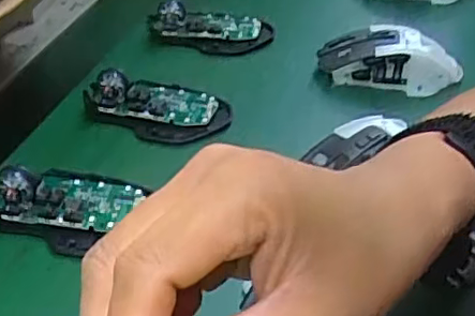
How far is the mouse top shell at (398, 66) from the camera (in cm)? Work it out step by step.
Edges: (318, 50), (463, 71)
Real span ~ 12.1 cm
Span in pixels = sqrt((463 - 318)**2 + (71 - 50)**2) = 147 px
Focal length ~ 650 px
Distance = focal length * real span / span in pixels = 650 * 12.1 / 147 = 53.5 cm
